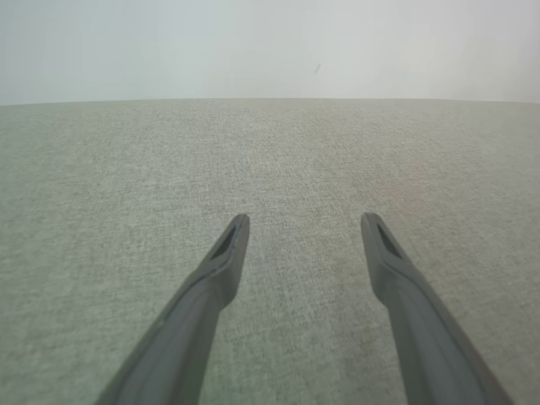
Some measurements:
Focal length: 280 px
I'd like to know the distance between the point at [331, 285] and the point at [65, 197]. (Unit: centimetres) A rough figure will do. About 14 cm, straight-line.
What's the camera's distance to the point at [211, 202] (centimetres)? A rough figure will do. Roughly 15 cm.
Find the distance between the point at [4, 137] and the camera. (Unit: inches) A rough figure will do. Close to 8 in.
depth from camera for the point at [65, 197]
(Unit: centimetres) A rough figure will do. Somewhere near 15 cm.
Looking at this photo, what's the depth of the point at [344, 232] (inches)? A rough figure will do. Estimated at 5 in.
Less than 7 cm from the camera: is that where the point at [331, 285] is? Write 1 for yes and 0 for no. 0
